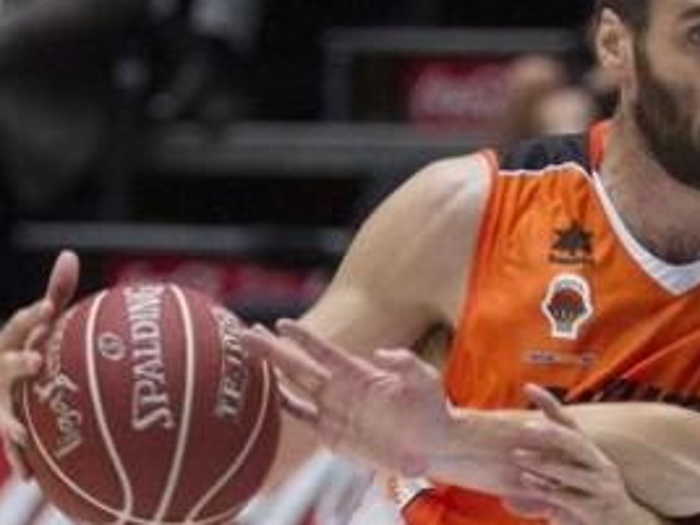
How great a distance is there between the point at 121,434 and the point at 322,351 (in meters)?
0.61

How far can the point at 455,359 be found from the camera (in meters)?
8.98

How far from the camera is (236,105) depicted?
60.5 feet

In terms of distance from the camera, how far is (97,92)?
711 inches

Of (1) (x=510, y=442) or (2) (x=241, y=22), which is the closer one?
(1) (x=510, y=442)

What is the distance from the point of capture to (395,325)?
29.8 ft

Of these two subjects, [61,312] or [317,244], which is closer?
[61,312]

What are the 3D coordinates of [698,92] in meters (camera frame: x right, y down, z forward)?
(0.51, -0.25, 8.57)

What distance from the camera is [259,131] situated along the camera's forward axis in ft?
61.3

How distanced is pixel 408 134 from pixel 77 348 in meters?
10.1

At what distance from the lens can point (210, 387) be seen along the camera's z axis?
8.49 meters

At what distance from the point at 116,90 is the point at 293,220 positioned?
2.76 feet

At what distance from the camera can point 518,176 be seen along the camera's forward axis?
29.9 feet

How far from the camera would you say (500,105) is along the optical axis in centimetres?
1895

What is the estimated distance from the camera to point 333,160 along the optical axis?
60.4 ft

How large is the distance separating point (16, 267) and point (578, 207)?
913 cm

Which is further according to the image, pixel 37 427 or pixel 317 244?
pixel 317 244

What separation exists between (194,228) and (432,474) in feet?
35.5

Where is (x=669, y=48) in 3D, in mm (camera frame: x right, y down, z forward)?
(477, -319, 8670)

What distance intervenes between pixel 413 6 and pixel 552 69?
4071 millimetres

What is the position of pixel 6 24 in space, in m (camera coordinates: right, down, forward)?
(-1.02, -0.71, 17.35)
